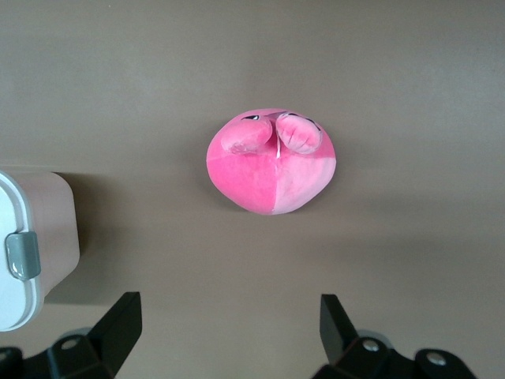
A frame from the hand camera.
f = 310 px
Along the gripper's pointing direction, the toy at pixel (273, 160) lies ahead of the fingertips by 223 millimetres.
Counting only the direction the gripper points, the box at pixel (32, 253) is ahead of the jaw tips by 248 millimetres.
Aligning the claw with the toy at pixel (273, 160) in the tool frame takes 36 millimetres right and 71 millimetres up.
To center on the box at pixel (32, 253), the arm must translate left.
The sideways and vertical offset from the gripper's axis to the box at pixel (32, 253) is 290 millimetres left and 55 millimetres down.
